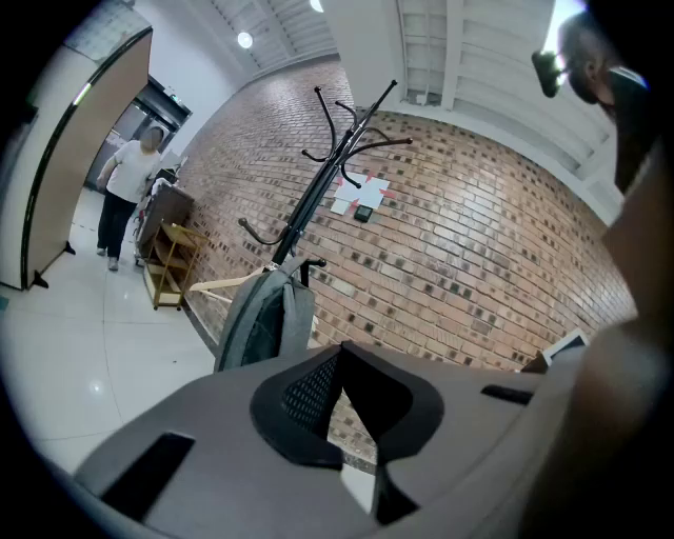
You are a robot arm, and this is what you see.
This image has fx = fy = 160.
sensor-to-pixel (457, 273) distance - 67.3 centimetres
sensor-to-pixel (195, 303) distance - 115.1 centimetres
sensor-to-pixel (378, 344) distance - 71.6 centimetres
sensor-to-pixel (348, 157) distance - 44.1 centimetres
